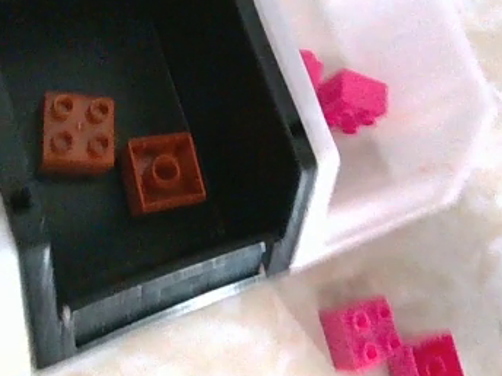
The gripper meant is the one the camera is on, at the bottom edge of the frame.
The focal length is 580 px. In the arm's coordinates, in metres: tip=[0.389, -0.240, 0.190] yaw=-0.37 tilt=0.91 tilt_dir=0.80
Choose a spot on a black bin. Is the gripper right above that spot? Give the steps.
Black bin: at (245, 45)
Going straight down, the gripper lands at: (54, 362)
Offset right in the image: about 0.058 m
Offset up in the image: about 0.125 m
Image right, in the arm's axes = (cos(yaw), sin(yaw)) = (cos(-0.37), sin(-0.37)) = (0.932, -0.362)
Image up, in the arm's axes = (-sin(yaw), cos(yaw)) = (0.362, 0.932)
Move = offset right * image right + offset up * image up = 0.058 * (0.932, -0.362) + 0.125 * (0.362, 0.932) = (0.099, 0.096) m
New position = tip + move = (0.389, -0.240) + (0.099, 0.096) = (0.488, -0.144) m
Distance to move = sqrt(0.099^2 + 0.096^2) = 0.138 m
Lined up (within 0.02 m)? 0.138 >= 0.02, so no
